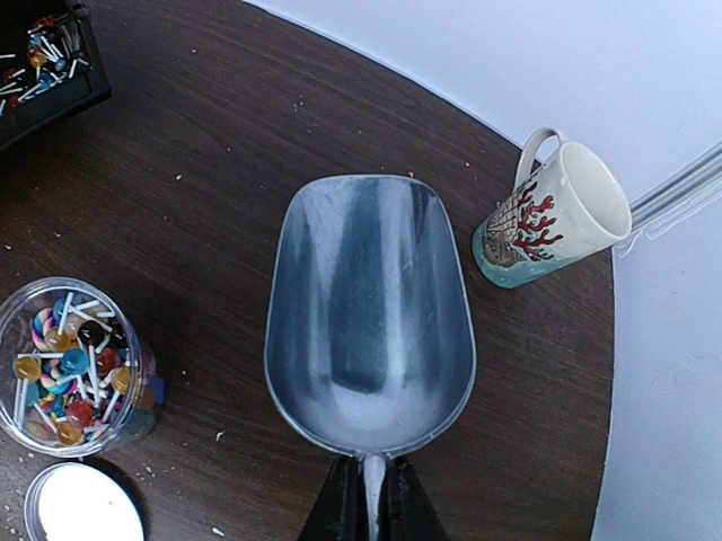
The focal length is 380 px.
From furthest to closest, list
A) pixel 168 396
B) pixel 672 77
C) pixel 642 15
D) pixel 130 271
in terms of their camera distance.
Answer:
pixel 672 77
pixel 642 15
pixel 130 271
pixel 168 396

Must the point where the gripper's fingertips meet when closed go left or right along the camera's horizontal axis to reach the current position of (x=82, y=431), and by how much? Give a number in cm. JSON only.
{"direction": "left", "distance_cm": 14.4}

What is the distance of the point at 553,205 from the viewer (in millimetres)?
268

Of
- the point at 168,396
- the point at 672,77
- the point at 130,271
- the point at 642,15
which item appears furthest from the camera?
the point at 672,77

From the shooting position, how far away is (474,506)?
269 millimetres

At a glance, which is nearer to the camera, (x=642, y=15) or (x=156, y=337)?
(x=156, y=337)

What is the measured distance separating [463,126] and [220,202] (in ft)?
1.042

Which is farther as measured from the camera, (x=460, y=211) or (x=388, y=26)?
(x=388, y=26)

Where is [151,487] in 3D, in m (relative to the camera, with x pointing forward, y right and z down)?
(0.195, -0.141, 0.144)

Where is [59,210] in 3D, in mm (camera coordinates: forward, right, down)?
(237, -248, -47)

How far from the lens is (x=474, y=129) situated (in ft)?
1.525

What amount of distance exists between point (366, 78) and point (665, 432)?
1.844 ft

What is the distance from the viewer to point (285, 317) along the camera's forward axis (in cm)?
11.2

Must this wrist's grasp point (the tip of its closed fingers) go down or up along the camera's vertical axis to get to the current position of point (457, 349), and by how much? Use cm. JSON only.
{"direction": "up", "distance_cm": 3.1}

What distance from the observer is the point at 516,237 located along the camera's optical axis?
31.2cm

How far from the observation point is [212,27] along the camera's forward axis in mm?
376

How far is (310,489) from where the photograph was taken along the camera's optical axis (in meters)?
0.234

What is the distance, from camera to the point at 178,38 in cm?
35.1

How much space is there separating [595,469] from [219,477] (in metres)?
0.374

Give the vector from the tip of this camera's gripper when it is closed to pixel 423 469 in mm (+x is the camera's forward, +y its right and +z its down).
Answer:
(176, 43, 103)

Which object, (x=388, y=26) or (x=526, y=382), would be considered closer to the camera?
(x=526, y=382)

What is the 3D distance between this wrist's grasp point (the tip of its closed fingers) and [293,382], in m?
0.033

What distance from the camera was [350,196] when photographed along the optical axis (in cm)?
14.2

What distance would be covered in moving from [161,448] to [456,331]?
0.706ft

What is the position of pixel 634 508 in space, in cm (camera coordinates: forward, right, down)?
(29.5, 30.0, 27.0)

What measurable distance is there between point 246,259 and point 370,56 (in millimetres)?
337

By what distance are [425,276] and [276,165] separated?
246 mm
